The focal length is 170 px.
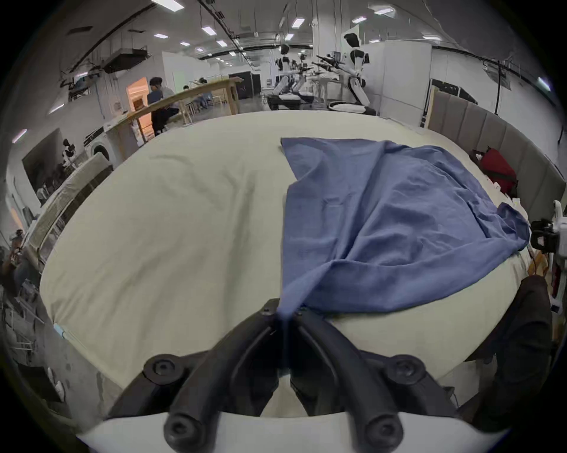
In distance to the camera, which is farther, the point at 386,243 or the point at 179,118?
the point at 179,118

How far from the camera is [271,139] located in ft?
1.441

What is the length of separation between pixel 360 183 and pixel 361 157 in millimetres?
109

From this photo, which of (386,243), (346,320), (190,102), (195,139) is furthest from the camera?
(190,102)

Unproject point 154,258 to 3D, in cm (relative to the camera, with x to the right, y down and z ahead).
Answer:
(-17.1, 4.2, 17.7)

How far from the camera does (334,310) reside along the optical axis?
0.112 meters

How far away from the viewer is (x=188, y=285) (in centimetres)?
15.5

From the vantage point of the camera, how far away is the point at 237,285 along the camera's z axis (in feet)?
0.513

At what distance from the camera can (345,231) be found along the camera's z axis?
0.192 metres

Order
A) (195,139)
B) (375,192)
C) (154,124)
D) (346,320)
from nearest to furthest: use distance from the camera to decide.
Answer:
(346,320) → (375,192) → (195,139) → (154,124)

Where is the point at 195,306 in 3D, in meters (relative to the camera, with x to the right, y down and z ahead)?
(-0.087, 0.079, 0.140)

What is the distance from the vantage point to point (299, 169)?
0.296m

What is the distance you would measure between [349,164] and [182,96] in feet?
5.998

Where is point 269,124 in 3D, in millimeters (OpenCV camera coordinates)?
(-58, -408, 581)

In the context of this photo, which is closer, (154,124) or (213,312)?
(213,312)

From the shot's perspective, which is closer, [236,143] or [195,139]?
[236,143]

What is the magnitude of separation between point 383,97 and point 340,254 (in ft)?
11.842

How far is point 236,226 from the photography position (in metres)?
0.210

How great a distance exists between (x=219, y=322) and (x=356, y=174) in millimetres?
297

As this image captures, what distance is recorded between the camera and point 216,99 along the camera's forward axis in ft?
16.139

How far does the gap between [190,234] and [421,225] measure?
0.322 m

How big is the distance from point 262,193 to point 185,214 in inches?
4.97

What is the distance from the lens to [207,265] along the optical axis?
0.562 ft
